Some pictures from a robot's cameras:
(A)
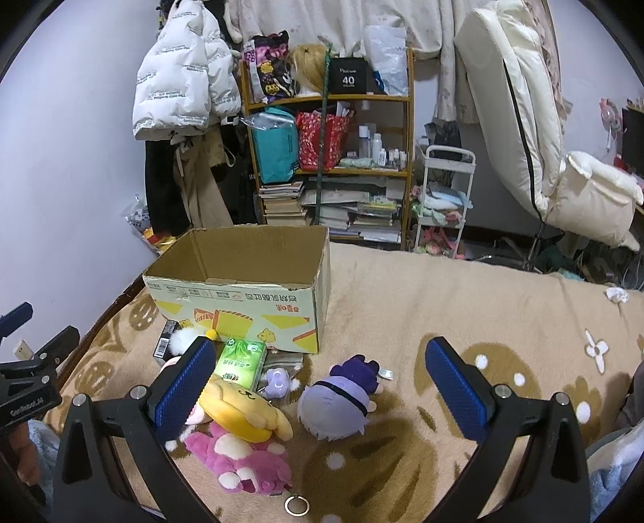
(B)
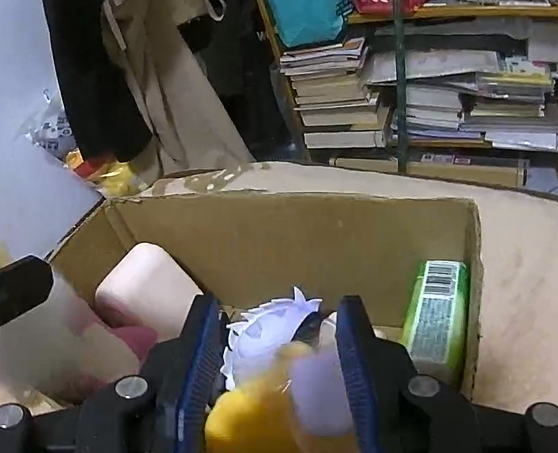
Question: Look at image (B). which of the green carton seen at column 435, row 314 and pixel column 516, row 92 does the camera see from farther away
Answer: I'd go with pixel column 516, row 92.

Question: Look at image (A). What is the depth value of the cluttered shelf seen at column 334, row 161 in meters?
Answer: Close to 0.983 m.

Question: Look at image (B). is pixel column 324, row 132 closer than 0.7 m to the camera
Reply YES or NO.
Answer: NO

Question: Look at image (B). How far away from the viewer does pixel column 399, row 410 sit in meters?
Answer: Around 0.076 m.

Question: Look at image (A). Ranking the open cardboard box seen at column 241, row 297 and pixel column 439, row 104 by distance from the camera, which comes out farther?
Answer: My answer is pixel column 439, row 104.

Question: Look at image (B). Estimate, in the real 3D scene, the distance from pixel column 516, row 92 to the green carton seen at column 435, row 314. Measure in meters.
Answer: Roughly 0.838 m.

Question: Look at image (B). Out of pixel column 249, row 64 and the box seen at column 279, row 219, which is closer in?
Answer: Pretty sure it's the box seen at column 279, row 219.

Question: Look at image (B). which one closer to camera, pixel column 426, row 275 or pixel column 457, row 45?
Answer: pixel column 426, row 275

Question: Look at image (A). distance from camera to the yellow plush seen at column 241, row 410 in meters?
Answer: Estimated at 0.191 m.

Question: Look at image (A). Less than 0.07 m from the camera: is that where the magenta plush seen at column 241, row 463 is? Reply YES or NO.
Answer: NO

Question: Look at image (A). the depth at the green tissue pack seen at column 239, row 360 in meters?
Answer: About 0.275 m from the camera.

